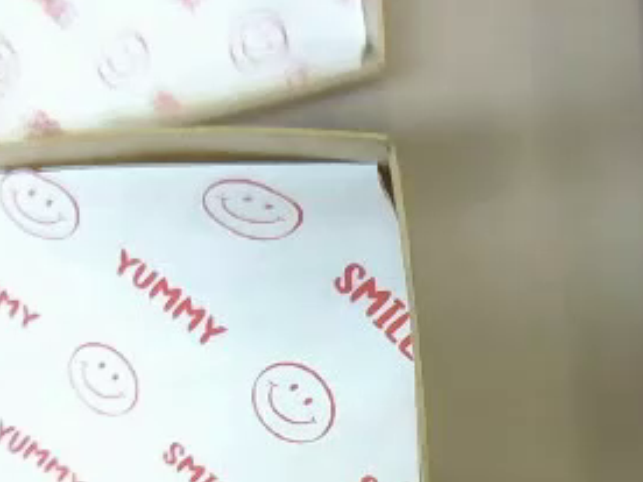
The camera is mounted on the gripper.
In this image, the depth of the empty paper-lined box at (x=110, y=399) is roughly 0.155 metres.
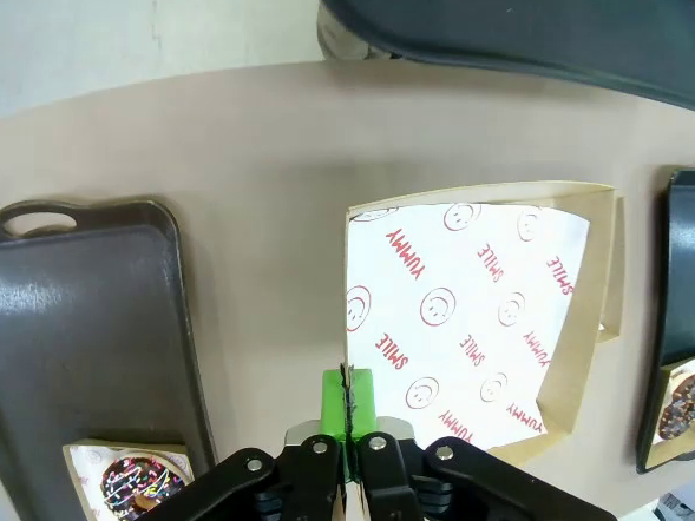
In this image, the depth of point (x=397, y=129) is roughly 0.346 metres.
